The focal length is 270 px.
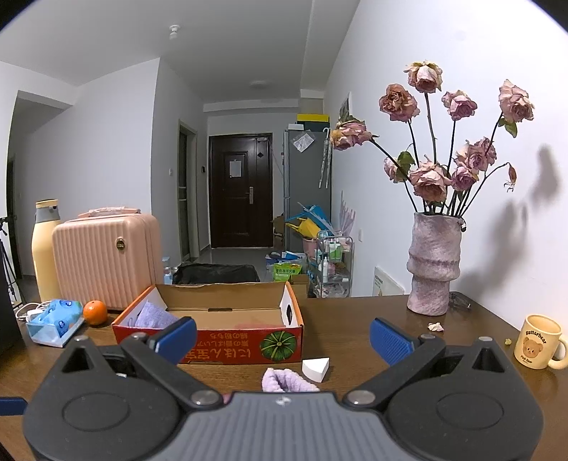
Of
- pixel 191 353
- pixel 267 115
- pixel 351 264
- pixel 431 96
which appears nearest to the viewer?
pixel 191 353

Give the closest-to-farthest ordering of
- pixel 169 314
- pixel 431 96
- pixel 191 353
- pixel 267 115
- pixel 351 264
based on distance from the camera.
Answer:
pixel 191 353
pixel 169 314
pixel 431 96
pixel 351 264
pixel 267 115

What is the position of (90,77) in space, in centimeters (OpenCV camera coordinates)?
(-239.8, -201.2, 225.7)

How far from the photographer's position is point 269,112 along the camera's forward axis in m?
4.48

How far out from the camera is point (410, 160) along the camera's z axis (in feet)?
1.45

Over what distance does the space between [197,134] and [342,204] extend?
2828mm

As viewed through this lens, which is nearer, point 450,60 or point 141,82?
point 450,60

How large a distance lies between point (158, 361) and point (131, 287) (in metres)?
0.56

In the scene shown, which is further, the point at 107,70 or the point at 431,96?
the point at 107,70

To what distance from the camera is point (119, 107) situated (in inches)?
94.49

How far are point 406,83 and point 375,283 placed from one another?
1.12m

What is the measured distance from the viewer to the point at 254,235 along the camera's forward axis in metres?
4.84

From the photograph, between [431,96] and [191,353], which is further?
[431,96]

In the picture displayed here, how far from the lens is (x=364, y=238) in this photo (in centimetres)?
180.6

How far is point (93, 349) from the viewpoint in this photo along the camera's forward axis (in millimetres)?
65

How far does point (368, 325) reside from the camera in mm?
515

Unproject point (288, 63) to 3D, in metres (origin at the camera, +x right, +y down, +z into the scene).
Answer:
(0.054, -2.094, 2.857)

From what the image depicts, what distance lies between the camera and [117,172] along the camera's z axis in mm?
2501

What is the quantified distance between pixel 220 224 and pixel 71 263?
4.35m

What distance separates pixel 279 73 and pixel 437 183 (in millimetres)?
3470

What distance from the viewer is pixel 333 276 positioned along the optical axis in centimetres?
211.3

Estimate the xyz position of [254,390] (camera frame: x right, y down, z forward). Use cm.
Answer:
(-4.3, 22.4, 32.6)

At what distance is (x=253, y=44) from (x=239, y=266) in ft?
7.96
